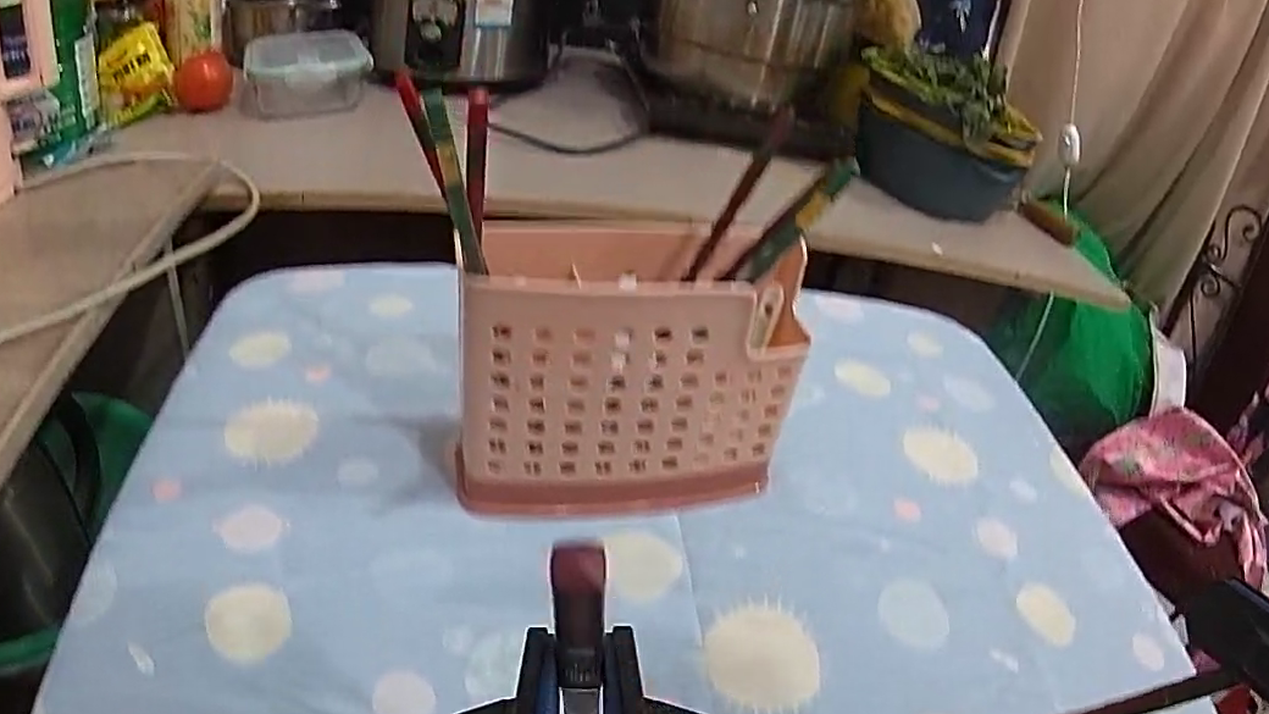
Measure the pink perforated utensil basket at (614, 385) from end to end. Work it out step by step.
Real size ≈ 15.7 cm
Edge pixels: (631, 510), (635, 226)
Size in the image = √((635 - 631)² + (510 - 226)²) = 284 px
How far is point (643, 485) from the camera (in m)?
0.420
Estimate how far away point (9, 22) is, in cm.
44.8
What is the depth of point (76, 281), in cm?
42.8
